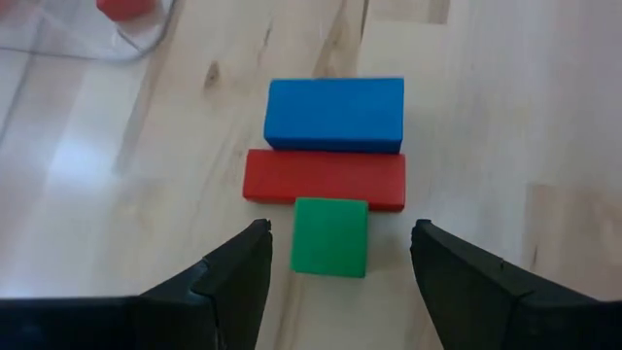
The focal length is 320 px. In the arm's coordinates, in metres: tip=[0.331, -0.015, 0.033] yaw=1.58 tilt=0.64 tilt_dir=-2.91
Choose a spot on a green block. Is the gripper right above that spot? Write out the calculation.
Green block: at (329, 236)
Going straight down, the gripper lands at: (345, 236)
Offset right in the image ≈ -0.006 m
Offset up in the image ≈ 0.000 m
Image right, in the arm's axes = (cos(yaw), sin(yaw)) = (cos(1.58), sin(1.58)) = (-0.009, 1.000)
Image up, in the arm's axes = (-sin(yaw), cos(yaw)) = (-1.000, -0.009)
Move = offset right × image right + offset up × image up = -0.006 × (-0.009, 1.000) + 0.000 × (-1.000, -0.009) = (0.000, -0.006) m
Goal = tip + move = (0.331, -0.015) + (0.000, -0.006) = (0.331, -0.021) m
Length of the move = √(0.000² + (-0.006)²) = 0.006 m
Lined up (within 0.02 m)? 0.006 < 0.02, so yes
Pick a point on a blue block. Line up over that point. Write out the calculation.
Blue block: at (334, 115)
Going straight down, the gripper lands at: (345, 236)
Offset right in the image ≈ -0.004 m
Offset up in the image ≈ 0.051 m
Image right, in the arm's axes = (cos(yaw), sin(yaw)) = (cos(1.58), sin(1.58)) = (-0.009, 1.000)
Image up, in the arm's axes = (-sin(yaw), cos(yaw)) = (-1.000, -0.009)
Move = offset right × image right + offset up × image up = -0.004 × (-0.009, 1.000) + 0.051 × (-1.000, -0.009) = (-0.051, -0.004) m
Goal = tip + move = (0.331, -0.015) + (-0.051, -0.004) = (0.280, -0.019) m
Length of the move = √((-0.051)² + (-0.004)²) = 0.051 m
Already lined up (within 0.02 m)? 0.051 ≥ 0.02, so no
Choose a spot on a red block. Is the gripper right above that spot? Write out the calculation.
Red block: at (324, 179)
Going straight down, the gripper lands at: (345, 236)
Offset right in the image ≈ -0.010 m
Offset up in the image ≈ 0.026 m
Image right, in the arm's axes = (cos(yaw), sin(yaw)) = (cos(1.58), sin(1.58)) = (-0.009, 1.000)
Image up, in the arm's axes = (-sin(yaw), cos(yaw)) = (-1.000, -0.009)
Move = offset right × image right + offset up × image up = -0.010 × (-0.009, 1.000) + 0.026 × (-1.000, -0.009) = (-0.026, -0.010) m
Goal = tip + move = (0.331, -0.015) + (-0.026, -0.010) = (0.305, -0.025) m
Length of the move = √((-0.026)² + (-0.010)²) = 0.028 m
Lined up (within 0.02 m)? 0.028 ≥ 0.02, so no
